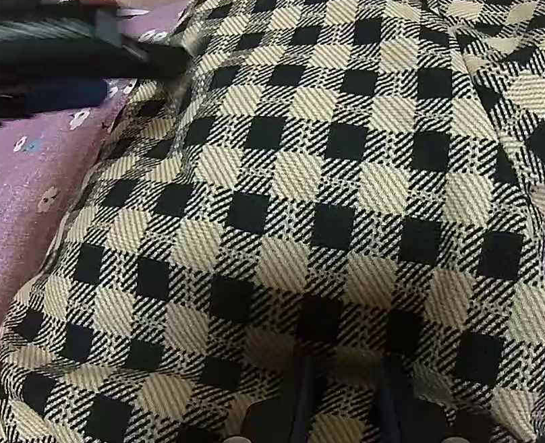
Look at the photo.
Can you estimate how far the point at [75, 172] is from the folded cream-and-black checked garment @ [335, 172], in inches? Tell me briefly.

Close to 9.0 inches.

Which is closer to the camera if you compare the point at [377, 237] and the point at [119, 42]? Tell me briefly.

The point at [377, 237], it seems.

How far does the folded cream-and-black checked garment @ [335, 172] lie from the point of view of this shot, in inches? Tell me briefly.

Approximately 4.8 inches.

Farther one, the point at [75, 172] or the point at [452, 54]? Tell me briefly.

Farther: the point at [75, 172]

Based on this photo, what's the distance between the point at [337, 319] and the point at [430, 349], in inches? Tell me briefly.

Estimated: 1.1 inches.

What is the depth value of the point at [337, 319], in inches? Tell me briefly.

Looks like 4.4 inches.

What distance is the point at [275, 258] from the camera at, in inches? Answer in a sentence.

The point at [275, 258] sits about 4.7 inches away.

What's the length of the vector from the point at [119, 42] to the point at [377, 237], in inches? Tell me briefly.

About 4.5 inches apart.

